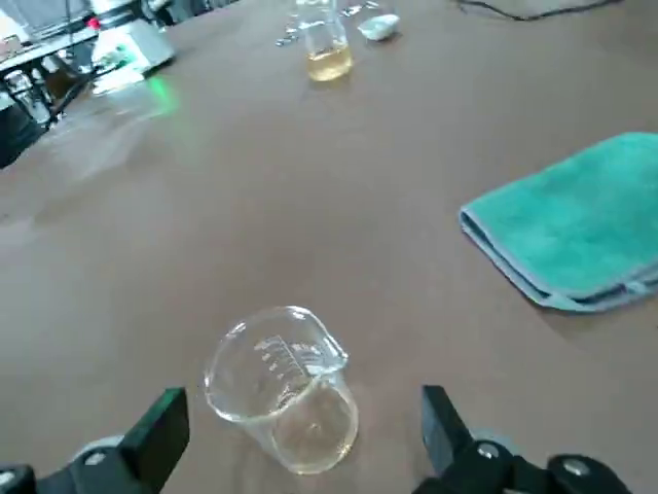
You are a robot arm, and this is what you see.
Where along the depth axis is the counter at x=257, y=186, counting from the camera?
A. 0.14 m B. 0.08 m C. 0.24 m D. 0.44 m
D.
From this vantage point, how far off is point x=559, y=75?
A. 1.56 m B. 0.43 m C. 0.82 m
B.
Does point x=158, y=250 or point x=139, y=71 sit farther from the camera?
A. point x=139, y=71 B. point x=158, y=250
A.
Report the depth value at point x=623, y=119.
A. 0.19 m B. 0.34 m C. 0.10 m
B.
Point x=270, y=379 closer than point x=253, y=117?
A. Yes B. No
A.
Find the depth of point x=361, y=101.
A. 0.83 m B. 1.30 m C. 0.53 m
C.
